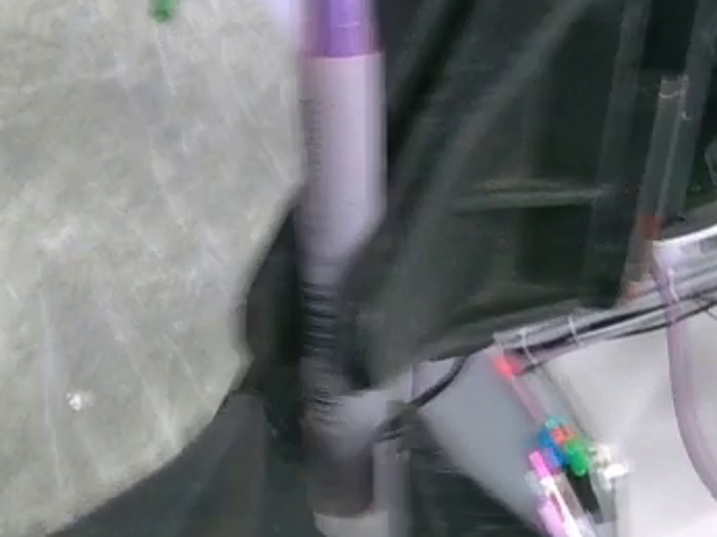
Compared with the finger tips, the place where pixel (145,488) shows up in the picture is lower.
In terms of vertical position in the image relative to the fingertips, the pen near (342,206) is further up.
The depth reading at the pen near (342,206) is 12 cm.
